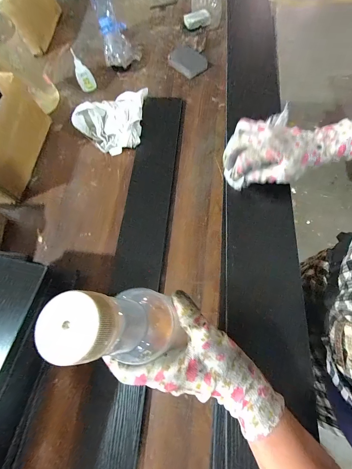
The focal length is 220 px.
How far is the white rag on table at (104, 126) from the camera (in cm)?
55.2
